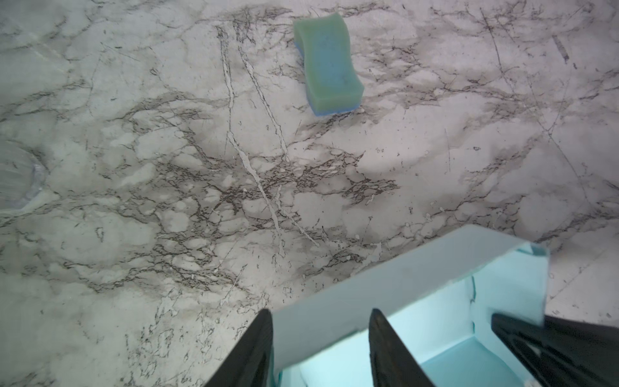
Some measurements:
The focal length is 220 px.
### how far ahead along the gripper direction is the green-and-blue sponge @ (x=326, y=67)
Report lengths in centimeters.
22.8cm

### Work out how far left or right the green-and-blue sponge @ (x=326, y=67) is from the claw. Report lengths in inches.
right by 0.5in

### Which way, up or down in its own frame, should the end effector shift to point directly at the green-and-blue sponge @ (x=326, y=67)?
up

